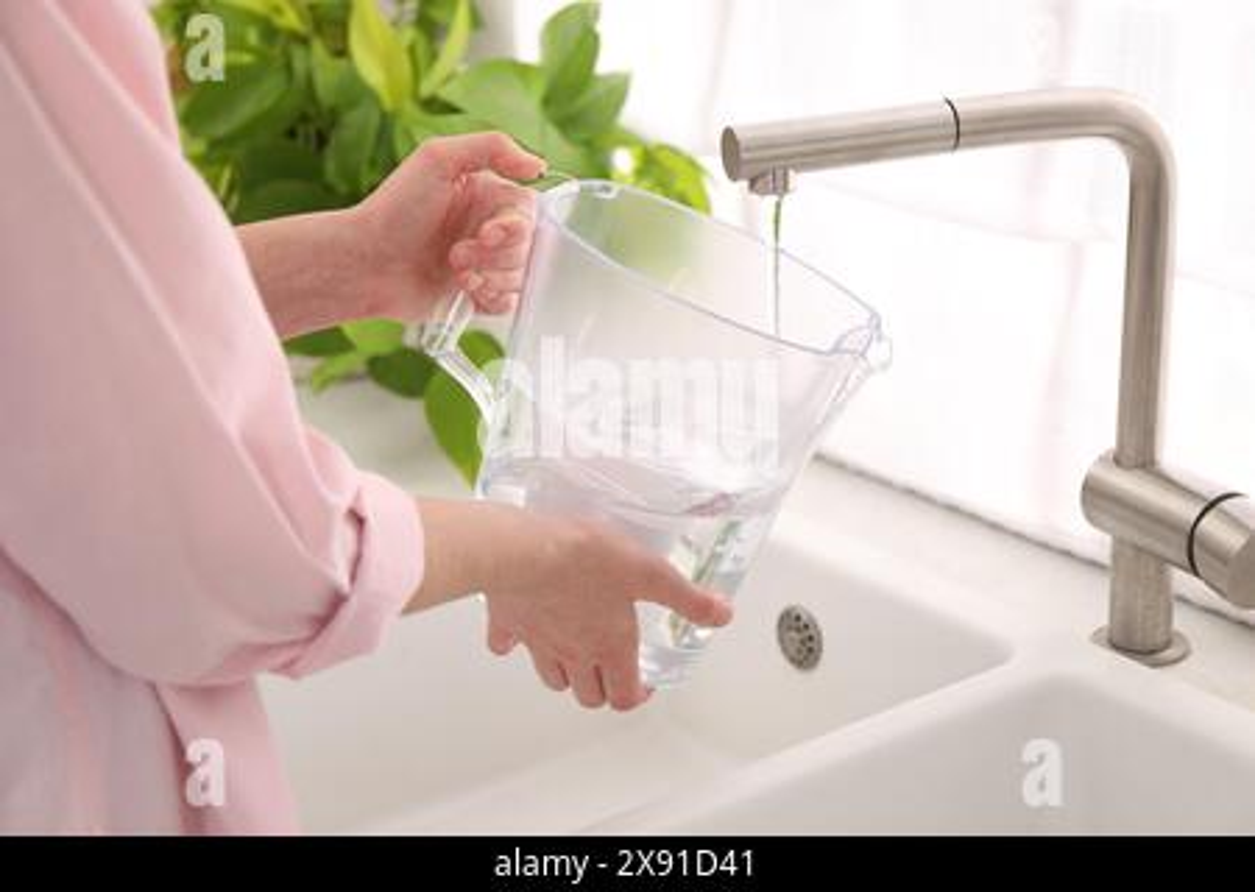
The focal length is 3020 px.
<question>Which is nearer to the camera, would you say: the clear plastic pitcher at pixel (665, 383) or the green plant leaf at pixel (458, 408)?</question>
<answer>The clear plastic pitcher.</answer>
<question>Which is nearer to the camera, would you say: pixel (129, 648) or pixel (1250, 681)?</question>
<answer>Pixel (129, 648).</answer>
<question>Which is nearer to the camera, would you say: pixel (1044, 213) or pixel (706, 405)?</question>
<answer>Pixel (706, 405).</answer>
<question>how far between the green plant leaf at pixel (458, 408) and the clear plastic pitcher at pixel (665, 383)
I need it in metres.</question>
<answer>Approximately 0.74m.</answer>
